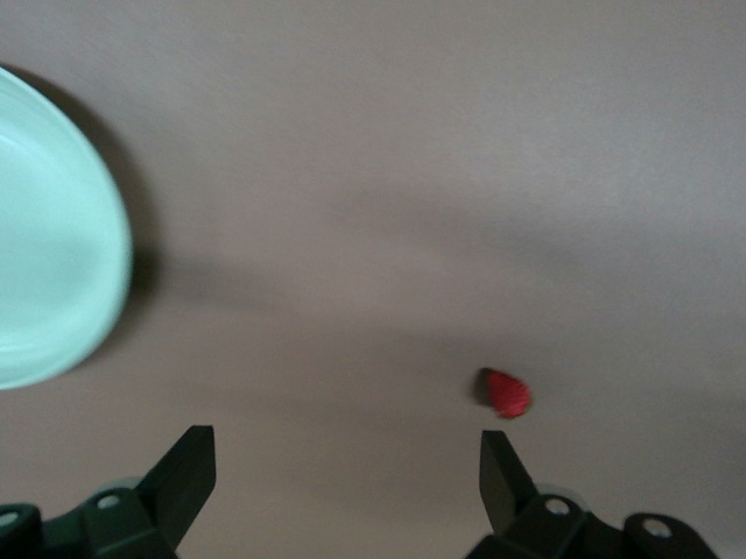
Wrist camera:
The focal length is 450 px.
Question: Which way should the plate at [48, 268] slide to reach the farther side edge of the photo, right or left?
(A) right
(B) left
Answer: A

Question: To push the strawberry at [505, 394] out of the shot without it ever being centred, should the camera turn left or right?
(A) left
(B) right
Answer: A

